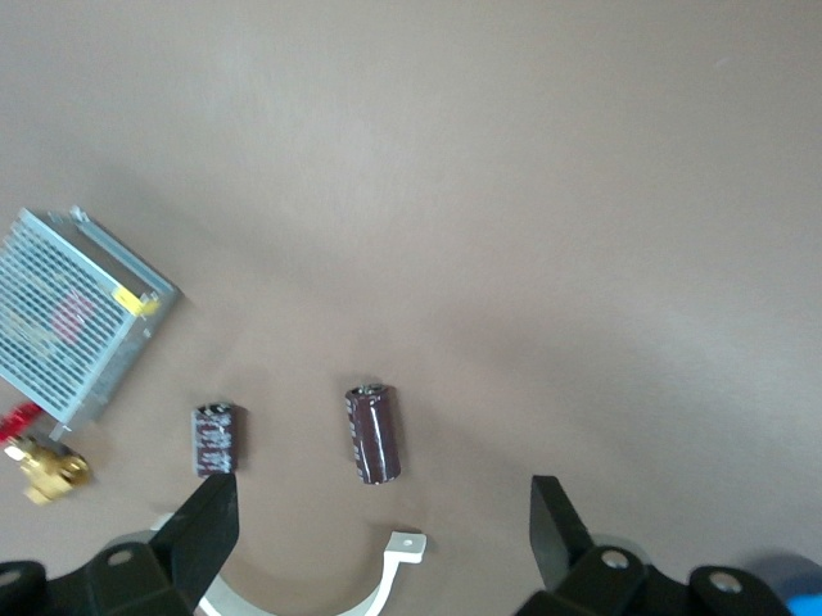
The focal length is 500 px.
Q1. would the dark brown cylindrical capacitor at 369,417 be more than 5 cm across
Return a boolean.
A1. false

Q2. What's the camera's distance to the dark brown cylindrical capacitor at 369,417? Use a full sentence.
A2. From the look of it, the dark brown cylindrical capacitor at 369,417 is 33 cm from the camera.

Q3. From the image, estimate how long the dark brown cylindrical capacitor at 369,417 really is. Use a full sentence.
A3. The object referred to as the dark brown cylindrical capacitor at 369,417 is roughly 7 cm long.

